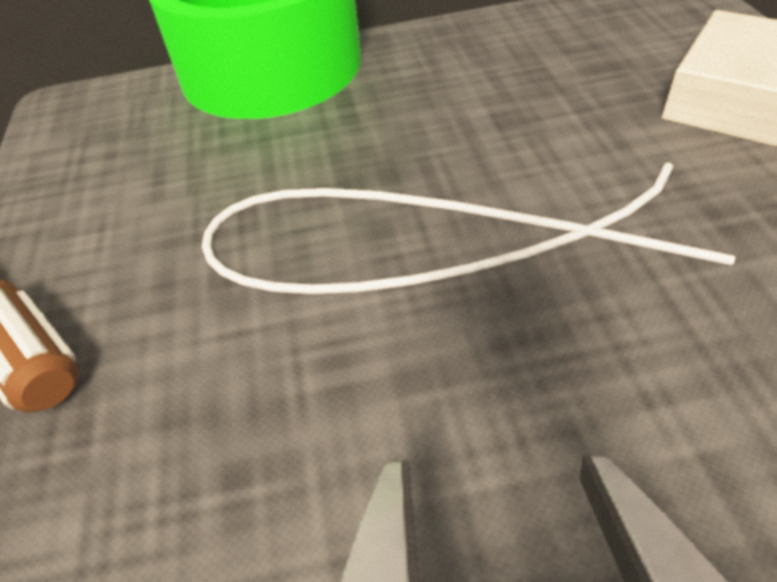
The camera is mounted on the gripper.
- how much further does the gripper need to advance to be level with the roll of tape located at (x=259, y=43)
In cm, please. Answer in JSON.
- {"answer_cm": 18.8}
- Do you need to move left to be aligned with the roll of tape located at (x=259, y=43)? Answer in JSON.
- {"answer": true}
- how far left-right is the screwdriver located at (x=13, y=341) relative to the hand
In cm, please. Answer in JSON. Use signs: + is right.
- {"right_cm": -13.0}
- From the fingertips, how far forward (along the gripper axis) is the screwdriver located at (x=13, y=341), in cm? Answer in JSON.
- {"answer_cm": 6.6}
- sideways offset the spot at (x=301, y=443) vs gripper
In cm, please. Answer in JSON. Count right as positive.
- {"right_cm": -4.4}
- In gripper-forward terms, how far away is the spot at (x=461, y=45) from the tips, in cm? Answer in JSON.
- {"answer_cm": 24.6}
